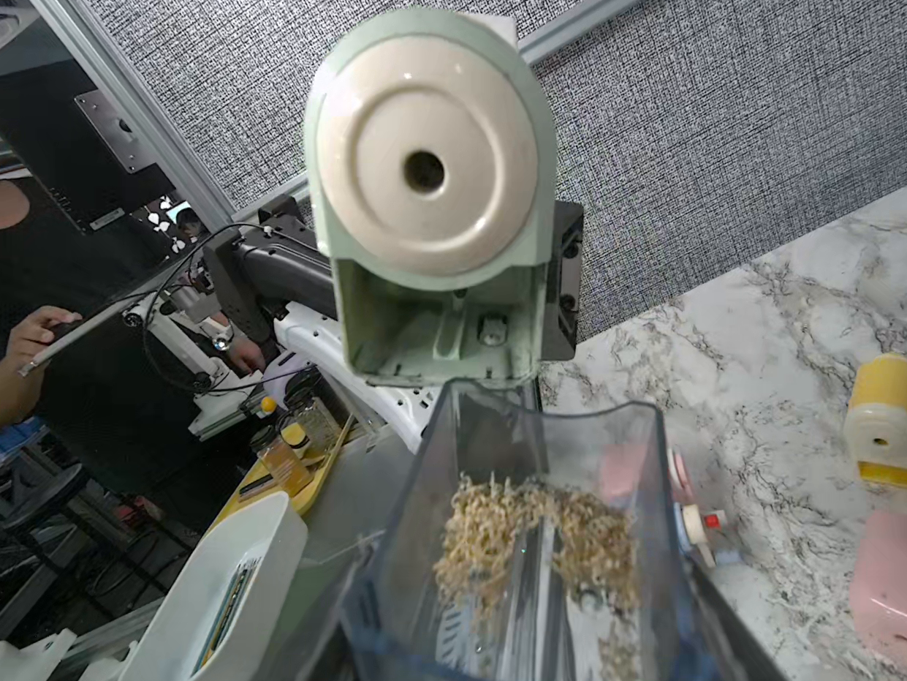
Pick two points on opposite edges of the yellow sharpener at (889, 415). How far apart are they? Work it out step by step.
True span: about 9.8 cm
Edges: (889, 354), (889, 483)
Span in the image = 483 - 354 = 129 px
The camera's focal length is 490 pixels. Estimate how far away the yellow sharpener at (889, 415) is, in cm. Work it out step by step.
Depth = focal length * true span / span in the image = 490 * 9.8 / 129 = 37.2 cm
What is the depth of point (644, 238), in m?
0.784
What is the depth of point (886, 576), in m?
0.286
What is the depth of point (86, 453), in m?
1.123
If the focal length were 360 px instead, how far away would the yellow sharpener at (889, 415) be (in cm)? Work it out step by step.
Depth = focal length * true span / span in the image = 360 * 9.8 / 129 = 27.3 cm
